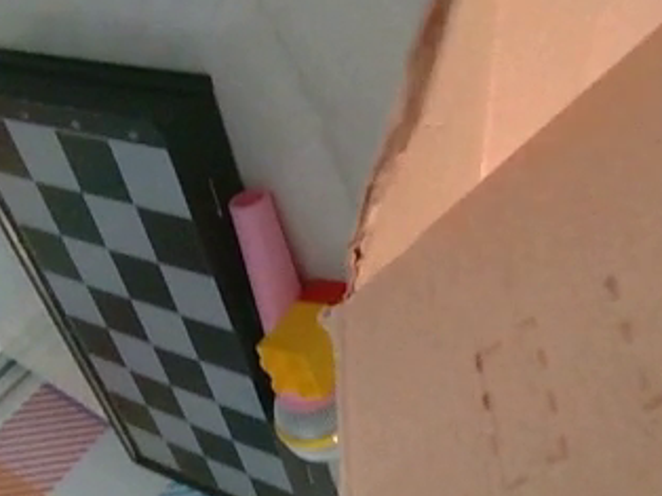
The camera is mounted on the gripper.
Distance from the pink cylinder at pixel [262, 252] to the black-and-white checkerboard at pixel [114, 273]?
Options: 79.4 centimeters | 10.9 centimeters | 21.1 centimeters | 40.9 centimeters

10.9 centimeters

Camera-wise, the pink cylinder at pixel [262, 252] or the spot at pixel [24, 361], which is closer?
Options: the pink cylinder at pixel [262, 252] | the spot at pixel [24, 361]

the pink cylinder at pixel [262, 252]

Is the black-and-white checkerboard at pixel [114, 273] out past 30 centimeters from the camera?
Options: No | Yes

Yes

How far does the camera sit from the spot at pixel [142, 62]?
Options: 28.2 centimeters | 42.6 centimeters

42.6 centimeters

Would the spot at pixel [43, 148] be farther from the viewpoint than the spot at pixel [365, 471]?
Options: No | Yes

Yes

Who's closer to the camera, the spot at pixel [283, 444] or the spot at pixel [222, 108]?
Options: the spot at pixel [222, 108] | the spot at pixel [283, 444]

the spot at pixel [222, 108]

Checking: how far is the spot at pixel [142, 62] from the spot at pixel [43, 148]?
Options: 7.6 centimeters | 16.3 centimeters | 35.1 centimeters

7.6 centimeters

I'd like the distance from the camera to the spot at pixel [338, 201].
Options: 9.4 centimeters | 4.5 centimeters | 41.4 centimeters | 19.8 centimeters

41.4 centimeters

